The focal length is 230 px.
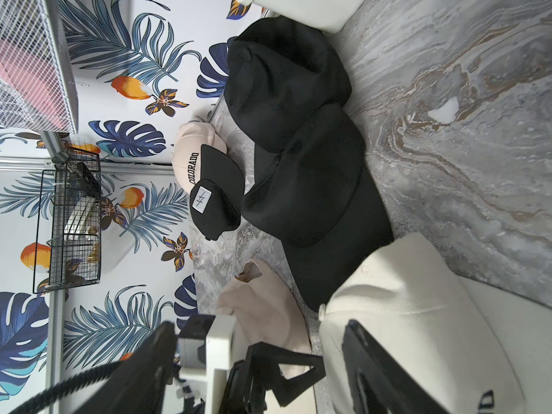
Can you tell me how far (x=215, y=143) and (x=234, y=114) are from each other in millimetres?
277

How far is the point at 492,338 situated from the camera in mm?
175

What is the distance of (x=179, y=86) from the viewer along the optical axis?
57.4 cm

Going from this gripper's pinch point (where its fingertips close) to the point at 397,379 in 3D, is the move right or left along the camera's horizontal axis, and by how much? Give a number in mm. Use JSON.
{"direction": "right", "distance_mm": 39}

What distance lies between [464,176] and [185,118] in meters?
0.69

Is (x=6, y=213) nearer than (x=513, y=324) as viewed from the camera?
No

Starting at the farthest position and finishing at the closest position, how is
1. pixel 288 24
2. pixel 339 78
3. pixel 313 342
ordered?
pixel 313 342
pixel 288 24
pixel 339 78

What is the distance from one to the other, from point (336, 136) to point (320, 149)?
0.068 feet

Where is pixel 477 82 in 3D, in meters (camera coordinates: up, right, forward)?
(0.091, 0.156, 0.190)

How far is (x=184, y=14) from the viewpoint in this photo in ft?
1.41

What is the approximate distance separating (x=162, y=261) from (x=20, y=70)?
62.4 centimetres

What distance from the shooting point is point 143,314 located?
741 mm

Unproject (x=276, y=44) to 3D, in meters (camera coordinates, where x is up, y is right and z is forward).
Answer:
(0.207, -0.001, 0.313)

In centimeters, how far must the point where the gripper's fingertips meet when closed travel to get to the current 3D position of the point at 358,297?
11.0

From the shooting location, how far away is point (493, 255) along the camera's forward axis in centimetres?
18.5

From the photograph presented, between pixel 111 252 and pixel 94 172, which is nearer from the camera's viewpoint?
pixel 94 172

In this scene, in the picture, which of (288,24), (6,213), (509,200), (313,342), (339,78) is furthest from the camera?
(6,213)

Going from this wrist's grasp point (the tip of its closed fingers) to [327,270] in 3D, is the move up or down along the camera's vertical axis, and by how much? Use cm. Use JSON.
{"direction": "down", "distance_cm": 2.5}

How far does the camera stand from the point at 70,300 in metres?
0.65

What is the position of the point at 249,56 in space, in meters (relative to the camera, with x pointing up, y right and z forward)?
(0.182, -0.036, 0.294)

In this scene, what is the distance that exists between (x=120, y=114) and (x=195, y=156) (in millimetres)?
248

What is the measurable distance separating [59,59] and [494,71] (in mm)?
499

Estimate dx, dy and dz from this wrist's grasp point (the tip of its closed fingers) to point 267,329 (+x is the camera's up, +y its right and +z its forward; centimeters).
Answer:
(-11.9, -0.8, 24.6)

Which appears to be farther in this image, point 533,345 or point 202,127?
point 202,127

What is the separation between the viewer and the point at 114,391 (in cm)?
5.9

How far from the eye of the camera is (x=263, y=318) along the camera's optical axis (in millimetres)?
354

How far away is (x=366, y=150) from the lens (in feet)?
0.88
